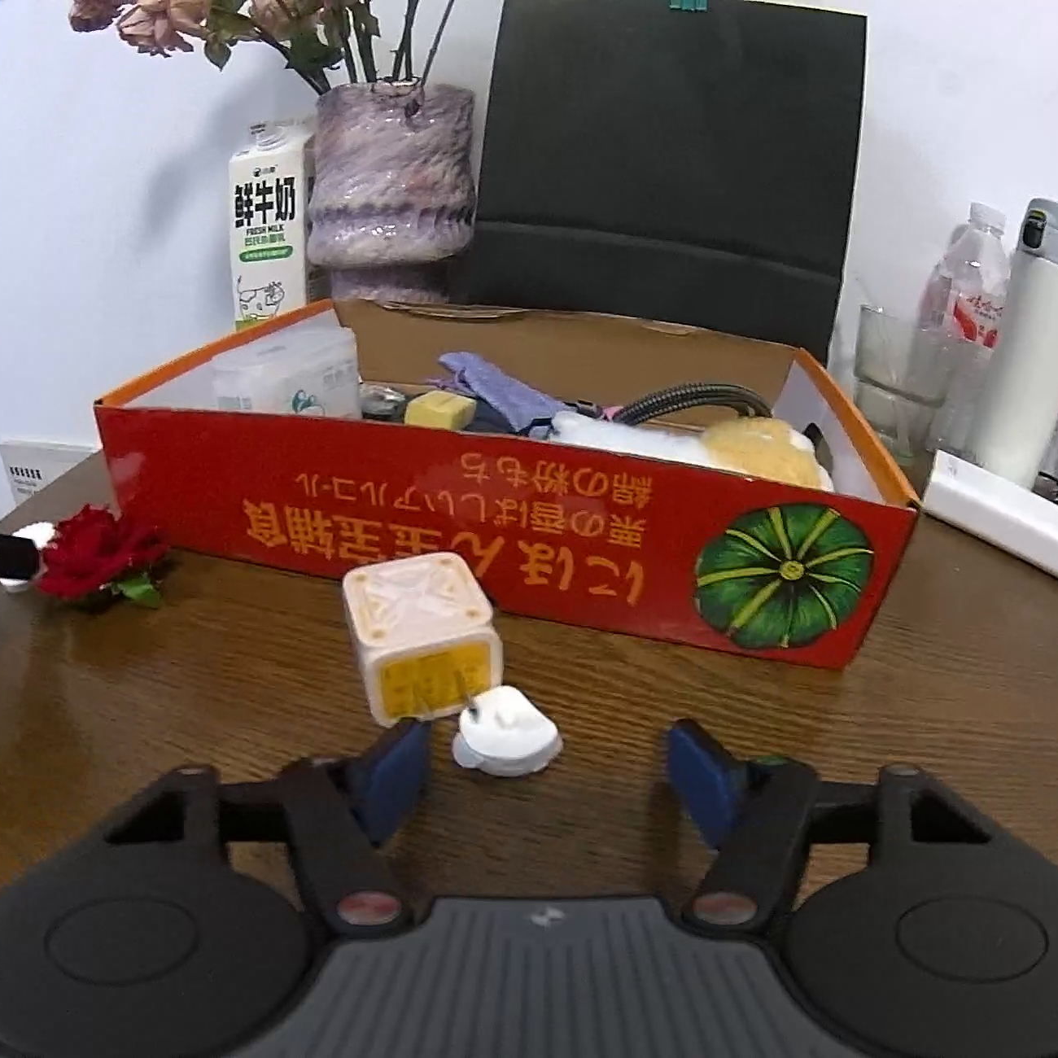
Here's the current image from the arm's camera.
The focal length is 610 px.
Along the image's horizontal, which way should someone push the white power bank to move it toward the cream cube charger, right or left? left
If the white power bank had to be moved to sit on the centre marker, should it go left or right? left
